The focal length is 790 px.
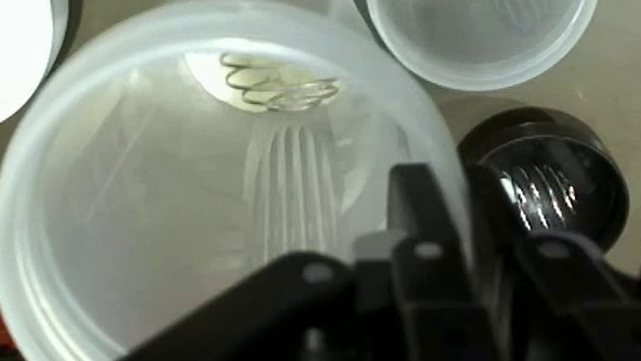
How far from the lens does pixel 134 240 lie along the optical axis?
0.203 meters

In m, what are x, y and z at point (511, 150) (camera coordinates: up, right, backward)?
(0.017, 0.107, -0.447)

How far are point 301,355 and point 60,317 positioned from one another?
0.249ft

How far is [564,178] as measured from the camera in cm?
45.6

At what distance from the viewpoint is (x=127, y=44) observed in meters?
0.148

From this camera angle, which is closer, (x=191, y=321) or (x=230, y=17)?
(x=191, y=321)

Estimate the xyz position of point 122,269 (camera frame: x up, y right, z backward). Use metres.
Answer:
(-0.022, -0.048, -0.194)

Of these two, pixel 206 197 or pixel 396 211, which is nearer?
pixel 396 211

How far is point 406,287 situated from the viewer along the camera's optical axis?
118 mm

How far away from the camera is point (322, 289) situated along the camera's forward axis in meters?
0.117

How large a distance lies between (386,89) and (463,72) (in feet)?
0.612

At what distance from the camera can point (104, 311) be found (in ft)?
0.594

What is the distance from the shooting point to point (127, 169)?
0.212 metres

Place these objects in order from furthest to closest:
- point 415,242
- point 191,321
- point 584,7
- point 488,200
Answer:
1. point 584,7
2. point 488,200
3. point 415,242
4. point 191,321

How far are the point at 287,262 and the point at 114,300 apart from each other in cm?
7.8

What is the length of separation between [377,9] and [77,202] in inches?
6.60

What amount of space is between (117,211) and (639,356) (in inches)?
5.51

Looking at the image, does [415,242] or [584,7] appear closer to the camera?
[415,242]

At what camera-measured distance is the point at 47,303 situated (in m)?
0.171

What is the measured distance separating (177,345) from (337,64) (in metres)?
0.069

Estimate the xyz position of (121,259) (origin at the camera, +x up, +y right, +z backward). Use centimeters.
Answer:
(-1.9, -4.9, -19.6)

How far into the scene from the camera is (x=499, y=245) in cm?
14.3

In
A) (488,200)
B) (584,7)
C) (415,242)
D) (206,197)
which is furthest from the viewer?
(584,7)
